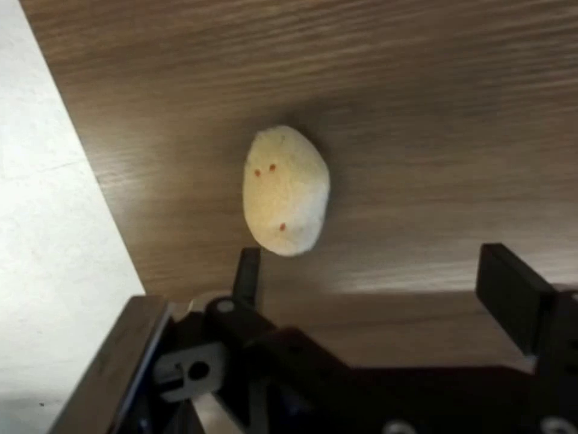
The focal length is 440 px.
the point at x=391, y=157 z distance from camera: 8.4 in
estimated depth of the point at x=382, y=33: 7.5 in
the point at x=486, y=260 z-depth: 6.3 in
